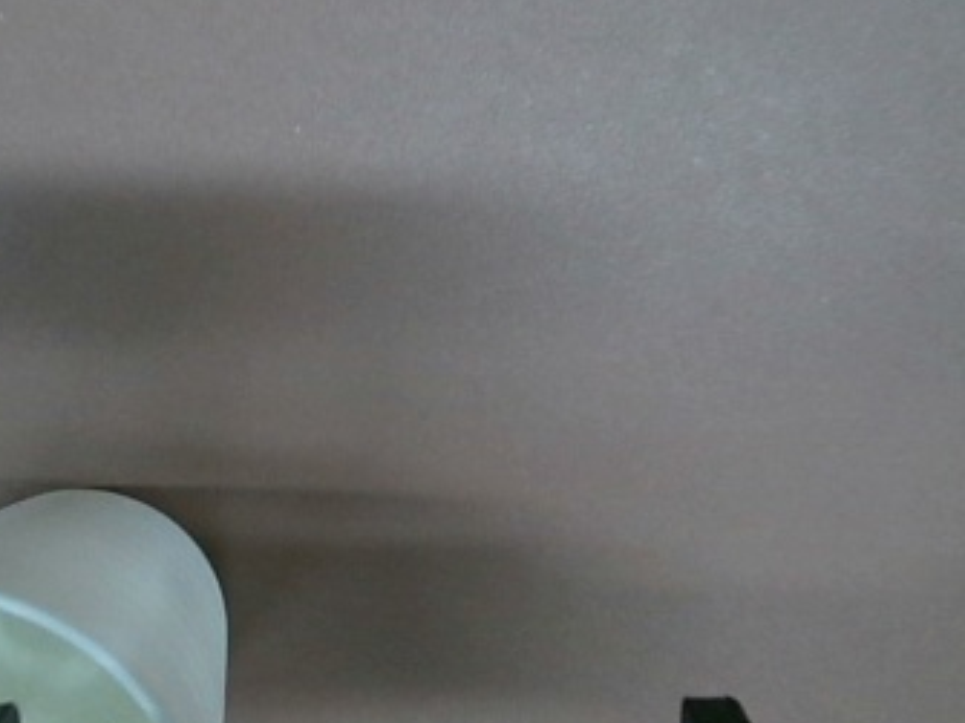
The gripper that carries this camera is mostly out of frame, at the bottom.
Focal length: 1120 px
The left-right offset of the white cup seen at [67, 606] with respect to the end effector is 3.7 centimetres left.
